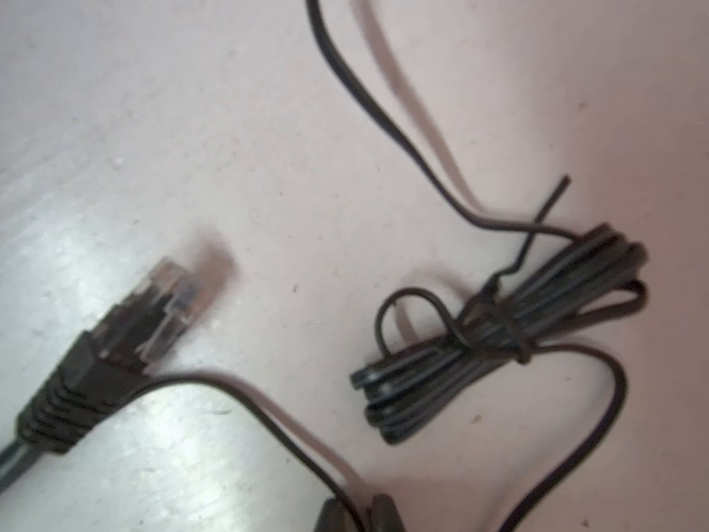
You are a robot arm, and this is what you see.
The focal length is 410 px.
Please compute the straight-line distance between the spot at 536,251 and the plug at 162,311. ~3.2 in
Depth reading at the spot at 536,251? ~3.6 in
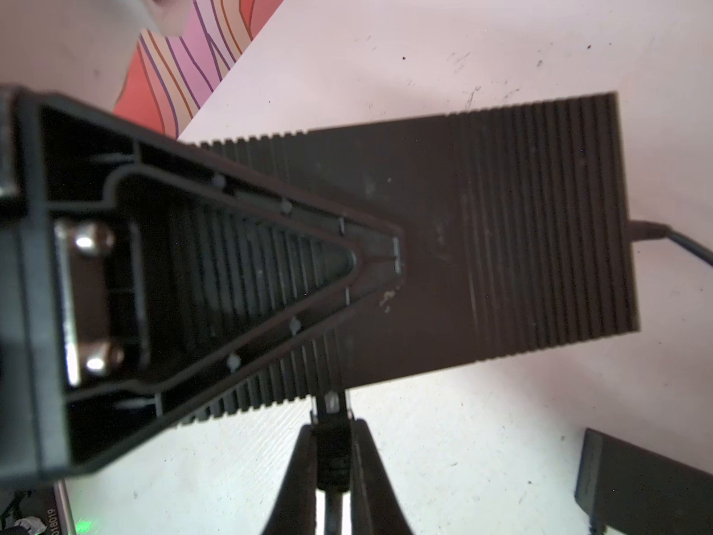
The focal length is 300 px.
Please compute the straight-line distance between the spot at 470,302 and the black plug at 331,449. ~2.2 in
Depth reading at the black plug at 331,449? ~3.5 in
